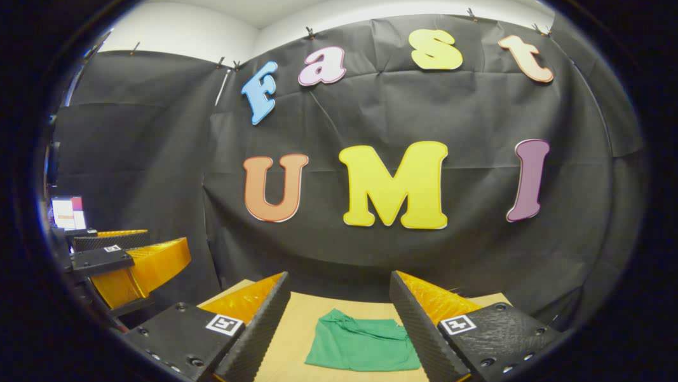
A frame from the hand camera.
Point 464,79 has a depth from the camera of 48.2 centimetres.
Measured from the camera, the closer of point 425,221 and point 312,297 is point 425,221.
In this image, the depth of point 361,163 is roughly 66.6 centimetres.
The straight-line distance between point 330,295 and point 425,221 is 51.6 centimetres.
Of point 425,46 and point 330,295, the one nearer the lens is point 425,46.
